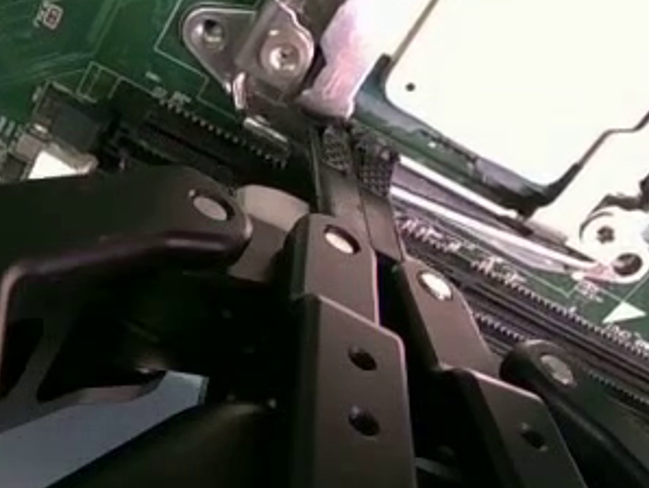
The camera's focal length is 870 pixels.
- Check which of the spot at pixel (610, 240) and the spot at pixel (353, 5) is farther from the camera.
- The spot at pixel (610, 240) is deeper.
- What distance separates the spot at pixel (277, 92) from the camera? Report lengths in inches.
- The camera is 5.9 in from the spot at pixel (277, 92).
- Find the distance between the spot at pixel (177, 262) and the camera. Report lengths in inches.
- The spot at pixel (177, 262) sits about 4.1 in away.
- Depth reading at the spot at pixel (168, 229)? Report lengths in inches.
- Estimated at 4.1 in.
